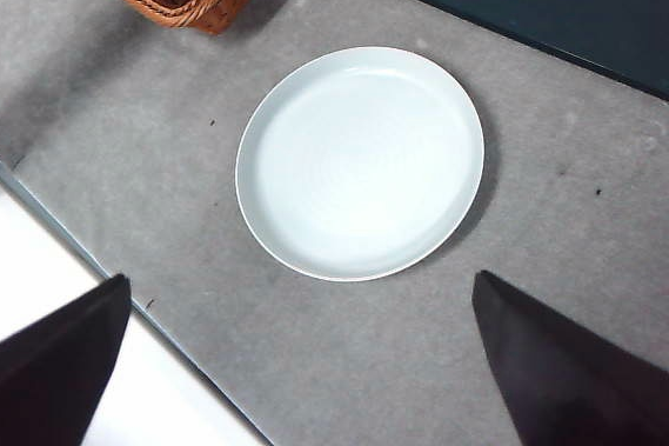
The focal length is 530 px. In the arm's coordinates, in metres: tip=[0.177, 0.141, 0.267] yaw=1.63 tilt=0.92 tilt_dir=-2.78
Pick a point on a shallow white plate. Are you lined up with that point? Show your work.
Shallow white plate: pixel (359, 166)
Spot straight below the gripper: (444, 387)
Gap right in the image ≈ -0.043 m
Gap up in the image ≈ 0.152 m
Image right, in the arm's axes = (cos(yaw), sin(yaw)) = (cos(1.63), sin(1.63)) = (-0.059, 0.998)
Image up, in the arm's axes = (-sin(yaw), cos(yaw)) = (-0.998, -0.059)
Move = gap right · image right + gap up · image up = -0.043 · (-0.059, 0.998) + 0.152 · (-0.998, -0.059) = (-0.149, -0.052) m
New position = tip + move = (0.177, 0.141) + (-0.149, -0.052) = (0.028, 0.089) m
Length of the move = √((-0.149)² + (-0.052)²) = 0.158 m
Lined up (within 0.02 m)? 0.158 ≥ 0.02, so no
